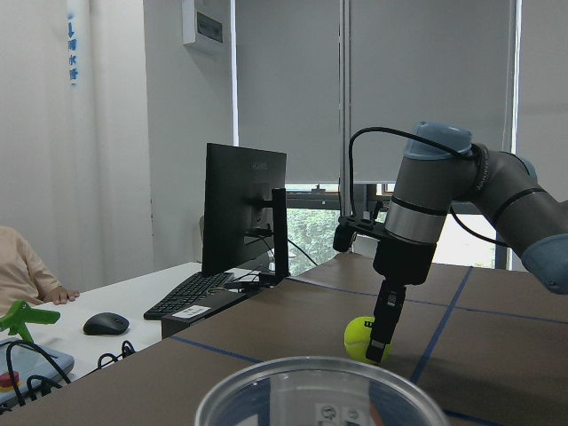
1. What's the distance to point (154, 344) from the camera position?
~0.67 m.
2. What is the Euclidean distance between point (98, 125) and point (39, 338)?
~1.65 m.
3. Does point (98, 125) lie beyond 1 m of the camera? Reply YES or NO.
YES.
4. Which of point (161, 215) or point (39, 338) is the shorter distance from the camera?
Point (39, 338).
